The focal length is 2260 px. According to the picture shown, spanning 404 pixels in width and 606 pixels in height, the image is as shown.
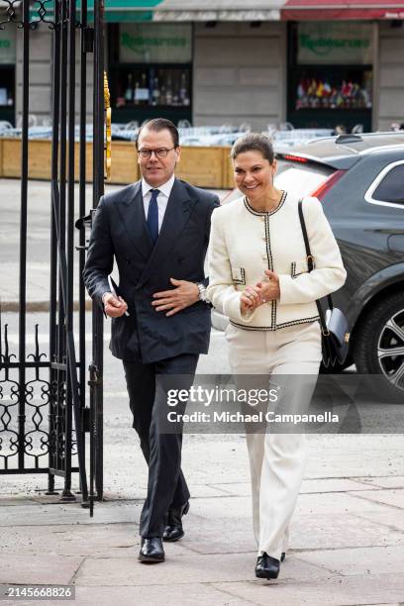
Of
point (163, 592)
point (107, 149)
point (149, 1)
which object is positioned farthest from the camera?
point (149, 1)

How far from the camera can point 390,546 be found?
31.8 ft

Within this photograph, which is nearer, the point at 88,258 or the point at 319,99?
the point at 88,258

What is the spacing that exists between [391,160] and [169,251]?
6.49 metres

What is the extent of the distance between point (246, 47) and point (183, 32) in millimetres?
1765

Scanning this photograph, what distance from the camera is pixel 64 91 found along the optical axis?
11.1m

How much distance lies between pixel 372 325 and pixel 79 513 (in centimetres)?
527

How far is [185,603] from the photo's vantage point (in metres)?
8.37

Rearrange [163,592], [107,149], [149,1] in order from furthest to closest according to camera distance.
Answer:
[149,1] > [107,149] > [163,592]

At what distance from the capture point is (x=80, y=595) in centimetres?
851

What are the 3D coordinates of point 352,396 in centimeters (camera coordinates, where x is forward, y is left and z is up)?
(1606, -107, -67)

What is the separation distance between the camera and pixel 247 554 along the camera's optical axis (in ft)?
31.2

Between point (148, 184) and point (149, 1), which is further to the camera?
point (149, 1)

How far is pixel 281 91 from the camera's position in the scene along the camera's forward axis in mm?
54878

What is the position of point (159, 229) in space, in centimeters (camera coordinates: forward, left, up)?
(964, 18, 31)

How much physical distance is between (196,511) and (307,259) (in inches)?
78.0

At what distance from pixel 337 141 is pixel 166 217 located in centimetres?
701

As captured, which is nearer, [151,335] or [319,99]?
[151,335]

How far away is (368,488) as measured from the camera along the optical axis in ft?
37.9

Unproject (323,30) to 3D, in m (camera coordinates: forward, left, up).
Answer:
(54.49, -2.93, 6.58)

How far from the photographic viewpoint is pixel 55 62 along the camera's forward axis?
36.4ft

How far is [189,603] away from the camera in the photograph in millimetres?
8381

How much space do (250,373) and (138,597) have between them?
1187mm
